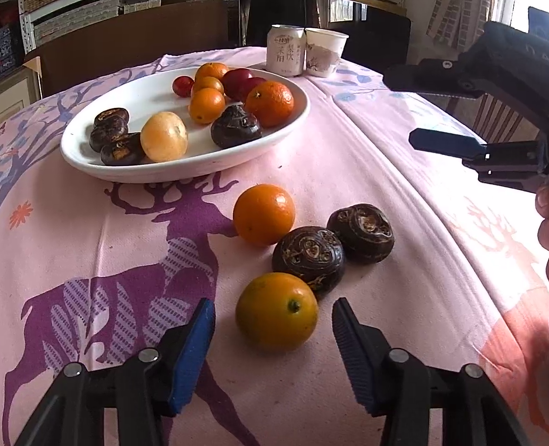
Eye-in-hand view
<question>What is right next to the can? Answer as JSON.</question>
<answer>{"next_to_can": "a cup"}</answer>
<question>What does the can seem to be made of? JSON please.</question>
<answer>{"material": "metal"}</answer>
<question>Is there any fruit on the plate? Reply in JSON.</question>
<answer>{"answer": "yes"}</answer>
<question>How far would I have to move to get from the paper cup at (325, 52) to the white plate at (189, 169) in a straight line? Answer in metres. Reply in plain English.</question>
<answer>roughly 0.349 metres</answer>
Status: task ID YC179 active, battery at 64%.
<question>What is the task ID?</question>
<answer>The task ID is YC179.</answer>
<question>Given the small orange at (276, 317) and the drink can at (286, 50), return the one closer to the camera. Reply in plain English.</question>
<answer>The small orange is nearer the lens.</answer>
